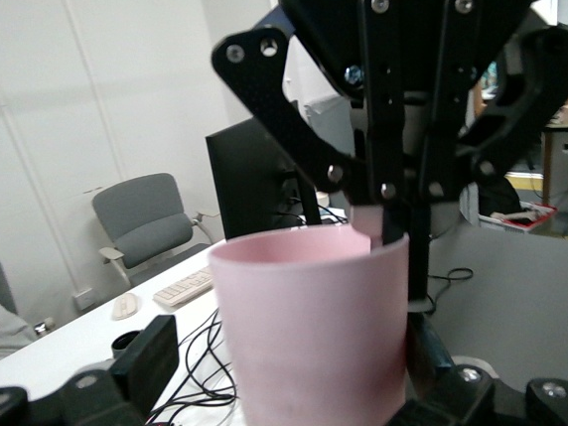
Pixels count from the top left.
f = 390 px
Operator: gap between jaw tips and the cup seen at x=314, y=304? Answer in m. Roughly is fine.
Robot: 0.06 meters
